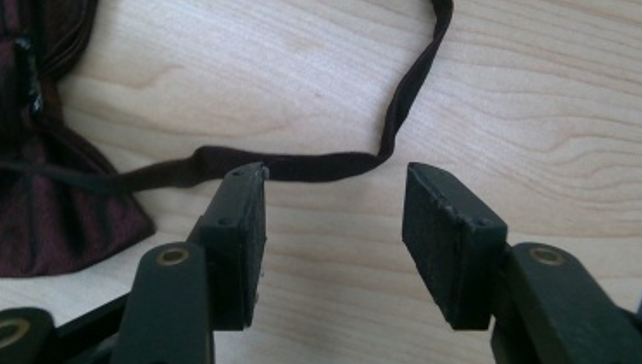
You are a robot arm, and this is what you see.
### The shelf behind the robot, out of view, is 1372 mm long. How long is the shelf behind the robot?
The shelf is 1372 mm long.

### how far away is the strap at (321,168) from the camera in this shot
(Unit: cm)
13.8 cm

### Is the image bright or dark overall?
Bright

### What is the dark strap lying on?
A light wood-grain surface.

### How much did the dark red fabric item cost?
Can't tell from the photo.

